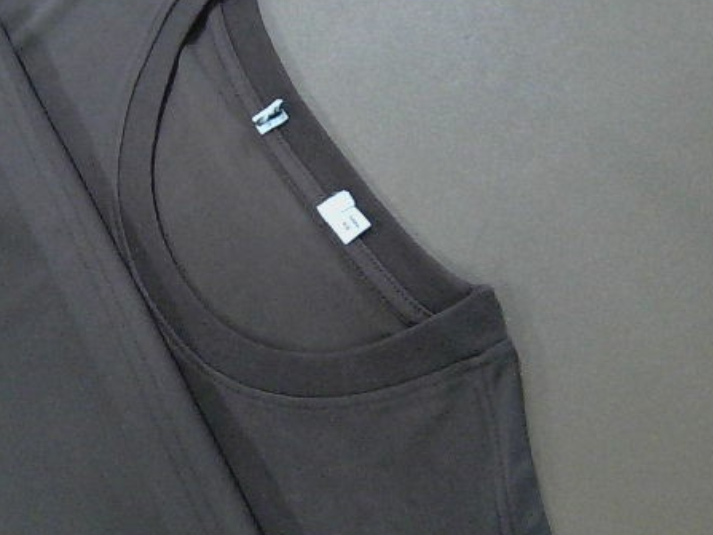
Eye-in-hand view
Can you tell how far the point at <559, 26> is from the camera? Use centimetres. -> 26.7 centimetres
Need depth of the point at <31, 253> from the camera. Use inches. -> 12.7 inches
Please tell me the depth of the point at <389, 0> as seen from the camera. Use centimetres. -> 28.9 centimetres
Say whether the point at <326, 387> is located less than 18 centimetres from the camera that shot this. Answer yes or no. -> no
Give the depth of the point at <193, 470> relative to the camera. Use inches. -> 10.9 inches
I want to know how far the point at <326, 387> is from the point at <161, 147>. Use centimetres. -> 12.6 centimetres
